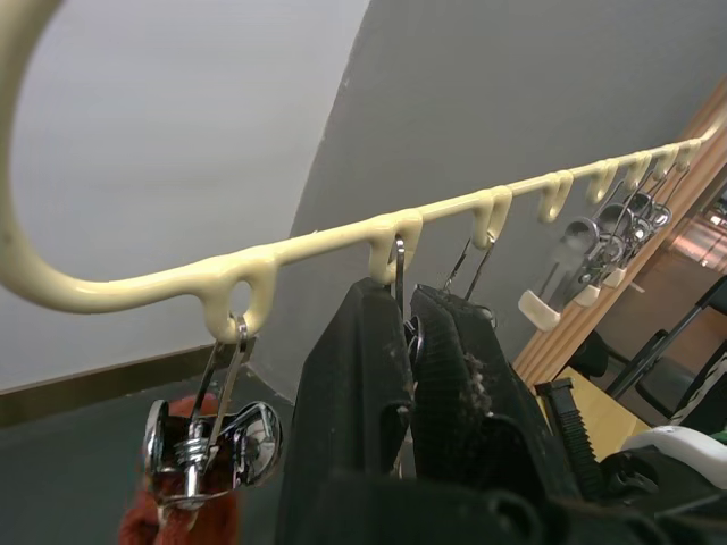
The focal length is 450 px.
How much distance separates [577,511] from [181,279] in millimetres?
68

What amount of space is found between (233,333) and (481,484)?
0.051 metres

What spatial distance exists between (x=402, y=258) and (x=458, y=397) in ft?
0.134

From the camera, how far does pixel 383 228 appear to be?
9.6cm

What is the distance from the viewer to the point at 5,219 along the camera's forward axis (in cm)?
6.6

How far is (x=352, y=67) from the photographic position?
870 millimetres

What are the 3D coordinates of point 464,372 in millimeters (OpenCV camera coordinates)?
(16, 15, 69)

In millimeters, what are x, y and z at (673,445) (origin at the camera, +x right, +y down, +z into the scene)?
(109, 61, 155)

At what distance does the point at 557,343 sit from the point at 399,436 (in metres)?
0.520

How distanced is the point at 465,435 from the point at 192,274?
53 mm

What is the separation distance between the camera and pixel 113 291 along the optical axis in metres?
0.073

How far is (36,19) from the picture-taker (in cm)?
8.3

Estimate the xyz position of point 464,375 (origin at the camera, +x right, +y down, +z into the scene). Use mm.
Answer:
(16, 16, 68)

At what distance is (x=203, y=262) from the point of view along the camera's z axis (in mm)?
81

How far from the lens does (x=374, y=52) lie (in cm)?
84.0

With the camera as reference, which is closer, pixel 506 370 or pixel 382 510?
pixel 382 510

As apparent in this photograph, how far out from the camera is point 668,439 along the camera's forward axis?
157 millimetres

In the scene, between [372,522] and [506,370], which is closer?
[372,522]

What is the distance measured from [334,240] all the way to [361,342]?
1.05 inches

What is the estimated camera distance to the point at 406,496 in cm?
5.1
